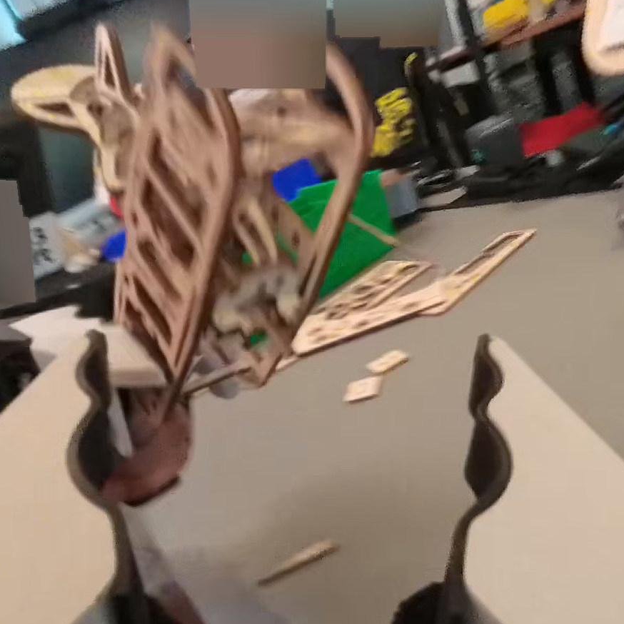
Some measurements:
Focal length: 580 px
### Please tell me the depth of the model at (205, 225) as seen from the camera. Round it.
about 15 cm

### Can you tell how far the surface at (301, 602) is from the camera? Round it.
about 29 cm

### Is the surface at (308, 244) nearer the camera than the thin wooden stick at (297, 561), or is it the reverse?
the surface at (308, 244)

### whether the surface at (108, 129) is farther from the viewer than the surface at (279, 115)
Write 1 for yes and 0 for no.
1

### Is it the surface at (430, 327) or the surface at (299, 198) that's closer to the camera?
the surface at (430, 327)

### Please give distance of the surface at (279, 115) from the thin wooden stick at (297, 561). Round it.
about 26 cm

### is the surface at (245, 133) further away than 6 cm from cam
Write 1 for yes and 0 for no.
1

